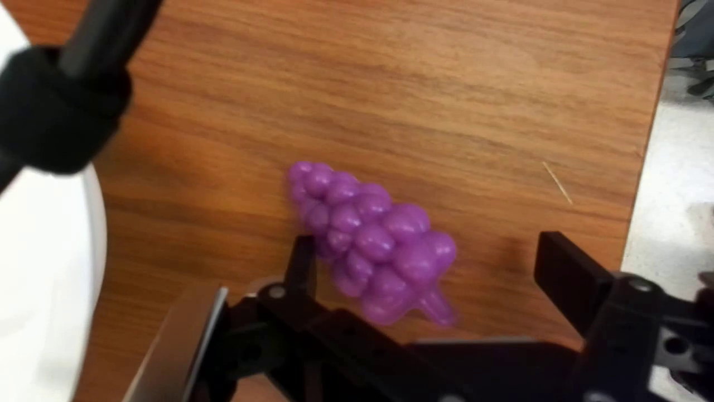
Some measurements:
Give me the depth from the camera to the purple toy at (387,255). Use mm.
157mm
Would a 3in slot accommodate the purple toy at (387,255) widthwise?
yes
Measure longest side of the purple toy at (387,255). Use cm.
9.5cm
